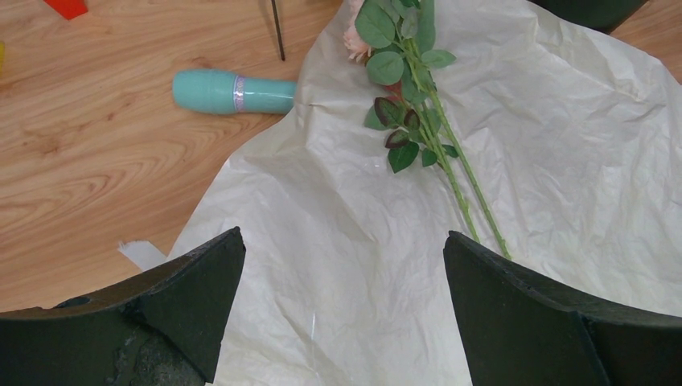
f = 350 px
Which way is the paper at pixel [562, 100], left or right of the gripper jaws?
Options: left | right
right
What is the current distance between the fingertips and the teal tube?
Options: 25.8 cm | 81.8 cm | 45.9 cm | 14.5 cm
25.8 cm
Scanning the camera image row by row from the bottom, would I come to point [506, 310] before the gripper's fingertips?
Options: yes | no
yes
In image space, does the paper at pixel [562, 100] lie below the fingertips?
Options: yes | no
no
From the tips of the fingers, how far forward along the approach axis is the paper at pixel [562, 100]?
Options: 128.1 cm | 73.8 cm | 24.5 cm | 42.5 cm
24.5 cm
